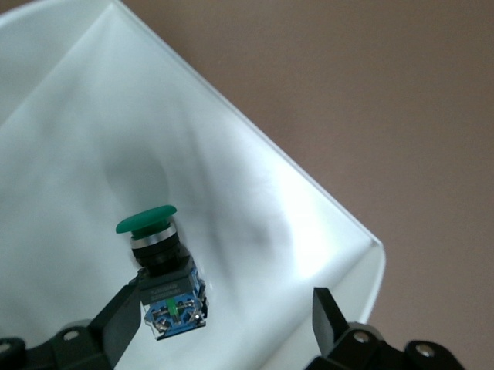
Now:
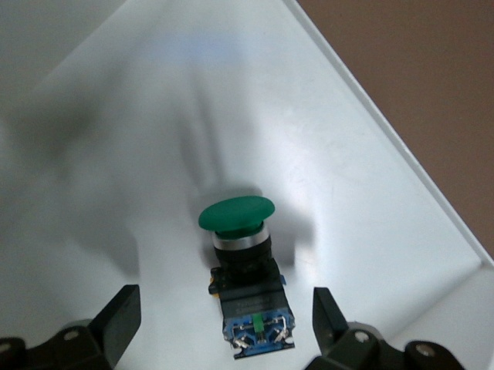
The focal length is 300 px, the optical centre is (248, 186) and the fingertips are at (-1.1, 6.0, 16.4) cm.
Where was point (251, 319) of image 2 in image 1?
[165, 304]
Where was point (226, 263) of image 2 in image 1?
[139, 259]
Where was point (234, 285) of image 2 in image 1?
[149, 276]
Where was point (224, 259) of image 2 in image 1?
[138, 256]
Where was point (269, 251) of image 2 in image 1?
[177, 245]
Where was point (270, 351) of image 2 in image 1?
[185, 330]
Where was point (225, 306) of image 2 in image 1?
[141, 295]
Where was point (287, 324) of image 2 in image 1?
[196, 306]
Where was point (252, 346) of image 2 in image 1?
[170, 328]
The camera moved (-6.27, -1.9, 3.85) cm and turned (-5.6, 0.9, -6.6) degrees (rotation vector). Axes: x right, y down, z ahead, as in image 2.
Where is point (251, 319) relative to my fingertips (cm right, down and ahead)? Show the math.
Same point in image 1: (165, 304)
Lens distortion: small
Corrected for the turn = (165, 304) rotated by (5.6, -0.9, 6.6) degrees = (152, 262)
Shift in x = 152 − 251 = -99 px
Pixels from centre = 152 − 248 = -96 px
Depth = (focal length × move right − pixels from centre × move ahead) / shift = (300 × (-6.27) − (-96) × 3.85) / (-99) = (-1881 − (-369.6)) / (-99) = -1511.4 / (-99) = 15.3 cm
Right of the camera = (x − centre x) × depth / focal length = (251 − 248) × 15.3 / 300 = 0.2 cm
Down from the camera = (y − centre y) × depth / focal length = (319 − 186) × 15.3 / 300 = 6.8 cm
Offset = (right, down, depth) − fingertips = (0.2, 6.8, 15.3) − (-1.1, 6.0, 16.4) = (1.3, 0.8, -1.1) cm
Between the fingers? yes
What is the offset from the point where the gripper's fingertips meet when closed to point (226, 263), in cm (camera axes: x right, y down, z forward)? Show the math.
Same point in image 1: (139, 259)
Lens distortion: small
Corrected for the turn = (139, 259) rotated by (5.6, -0.9, 6.6) degrees = (130, 216)
Shift in x = 130 − 226 = -96 px
Pixels from centre = 130 − 248 = -118 px
Depth = (focal length × move right − pixels from centre × move ahead) / shift = (300 × (-6.27) − (-118) × 3.85) / (-96) = (-1881 − (-454.3)) / (-96) = -1426.7 / (-96) = 14.9 cm
Right of the camera = (x − centre x) × depth / focal length = (226 − 248) × 14.9 / 300 = -1.1 cm
Down from the camera = (y − centre y) × depth / focal length = (263 − 186) × 14.9 / 300 = 3.8 cm
Offset = (right, down, depth) − fingertips = (-1.1, 3.8, 14.9) − (-1.1, 6.0, 16.4) = (0.0, -2.2, -1.5) cm
Between the fingers? no
